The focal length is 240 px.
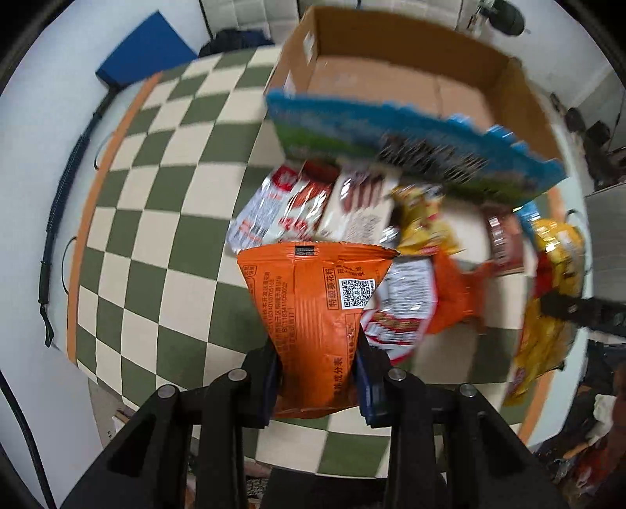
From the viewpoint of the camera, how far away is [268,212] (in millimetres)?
272

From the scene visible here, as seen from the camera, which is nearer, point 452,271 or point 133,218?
point 452,271

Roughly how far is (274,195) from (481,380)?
360 millimetres

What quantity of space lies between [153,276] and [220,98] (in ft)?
1.011

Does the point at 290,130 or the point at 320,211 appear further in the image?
the point at 320,211

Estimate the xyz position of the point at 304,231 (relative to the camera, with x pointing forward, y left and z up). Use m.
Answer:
(0.261, 0.012, 0.038)

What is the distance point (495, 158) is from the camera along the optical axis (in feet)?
0.582

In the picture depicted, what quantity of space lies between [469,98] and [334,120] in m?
0.308

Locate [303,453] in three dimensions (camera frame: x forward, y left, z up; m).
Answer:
(0.239, 0.015, -0.240)

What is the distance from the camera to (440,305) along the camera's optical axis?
22.6cm

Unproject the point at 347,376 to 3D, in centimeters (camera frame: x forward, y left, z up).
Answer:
(9.0, -1.3, -4.5)

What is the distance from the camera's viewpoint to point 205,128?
307 millimetres

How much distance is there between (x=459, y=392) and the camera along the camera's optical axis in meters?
0.064

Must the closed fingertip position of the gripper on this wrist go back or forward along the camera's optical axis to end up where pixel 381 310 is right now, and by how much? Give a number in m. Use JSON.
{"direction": "forward", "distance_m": 0.099}

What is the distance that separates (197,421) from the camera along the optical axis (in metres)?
0.061

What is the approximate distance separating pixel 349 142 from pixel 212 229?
7.69 inches

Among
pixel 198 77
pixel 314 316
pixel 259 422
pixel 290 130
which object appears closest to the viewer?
pixel 259 422

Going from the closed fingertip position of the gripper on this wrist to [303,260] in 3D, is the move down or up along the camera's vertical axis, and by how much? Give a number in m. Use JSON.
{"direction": "up", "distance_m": 0.037}

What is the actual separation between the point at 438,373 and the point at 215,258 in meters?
0.308

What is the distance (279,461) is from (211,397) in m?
0.280

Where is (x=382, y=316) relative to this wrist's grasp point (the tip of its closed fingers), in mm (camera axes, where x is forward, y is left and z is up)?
(98, -67, -15)

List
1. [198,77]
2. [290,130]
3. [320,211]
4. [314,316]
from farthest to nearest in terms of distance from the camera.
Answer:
[198,77]
[320,211]
[290,130]
[314,316]

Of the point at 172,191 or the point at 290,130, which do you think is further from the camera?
the point at 172,191

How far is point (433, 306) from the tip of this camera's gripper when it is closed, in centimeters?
15.5

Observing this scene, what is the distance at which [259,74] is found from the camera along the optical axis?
0.315 m

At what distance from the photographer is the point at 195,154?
0.301 metres

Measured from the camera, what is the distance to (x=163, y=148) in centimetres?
31.1
